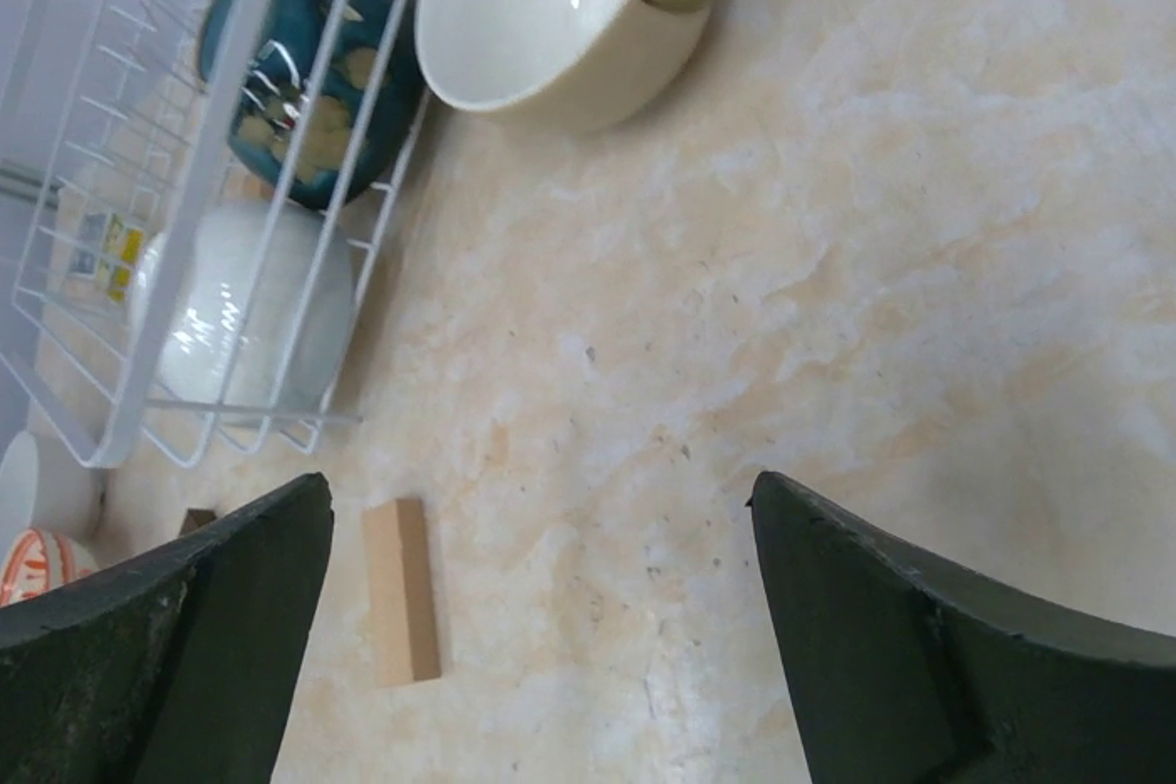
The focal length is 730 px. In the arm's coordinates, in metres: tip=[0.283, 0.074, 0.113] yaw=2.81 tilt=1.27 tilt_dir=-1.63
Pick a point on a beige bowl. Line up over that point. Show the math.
Beige bowl: pixel (588, 69)
Going straight down, the gripper lands at: (758, 528)
Error right in the picture ≈ -0.014 m
Error up in the picture ≈ 0.136 m
Picture right, in the arm's axes = (cos(yaw), sin(yaw)) = (cos(2.81), sin(2.81)) = (-0.946, 0.326)
Picture up, in the arm's axes = (-sin(yaw), cos(yaw)) = (-0.326, -0.946)
Move = error right * picture right + error up * picture up = -0.014 * (-0.946, 0.326) + 0.136 * (-0.326, -0.946) = (-0.031, -0.133) m
Goal = tip + move = (0.283, 0.074) + (-0.031, -0.133) = (0.252, -0.059) m
Distance to move = sqrt((-0.031)^2 + (-0.133)^2) = 0.137 m
Already lined up (within 0.02 m)? 0.137 >= 0.02, so no
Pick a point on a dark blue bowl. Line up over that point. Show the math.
Dark blue bowl: pixel (296, 15)
Going straight down, the gripper lands at: (758, 528)
Error right in the picture ≈ -0.146 m
Error up in the picture ≈ 0.217 m
Picture right, in the arm's axes = (cos(yaw), sin(yaw)) = (cos(2.81), sin(2.81)) = (-0.946, 0.326)
Picture up, in the arm's axes = (-sin(yaw), cos(yaw)) = (-0.326, -0.946)
Move = error right * picture right + error up * picture up = -0.146 * (-0.946, 0.326) + 0.217 * (-0.326, -0.946) = (0.067, -0.253) m
Goal = tip + move = (0.283, 0.074) + (0.067, -0.253) = (0.350, -0.179) m
Distance to move = sqrt(0.067^2 + (-0.253)^2) = 0.262 m
Already lined up (within 0.02 m)? 0.262 >= 0.02, so no
